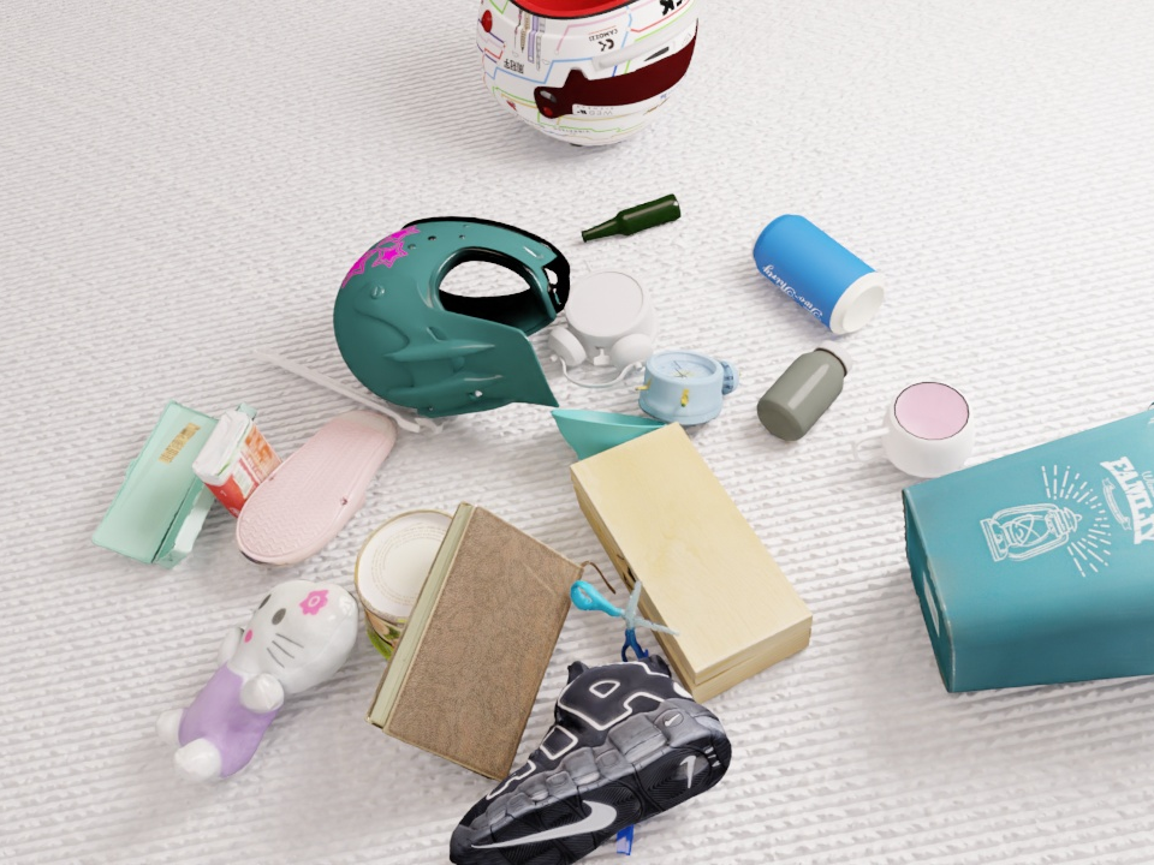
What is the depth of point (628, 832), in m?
0.971
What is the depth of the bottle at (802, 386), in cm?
114.4
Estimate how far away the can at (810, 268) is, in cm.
122.1
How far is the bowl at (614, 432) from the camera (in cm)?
113.4
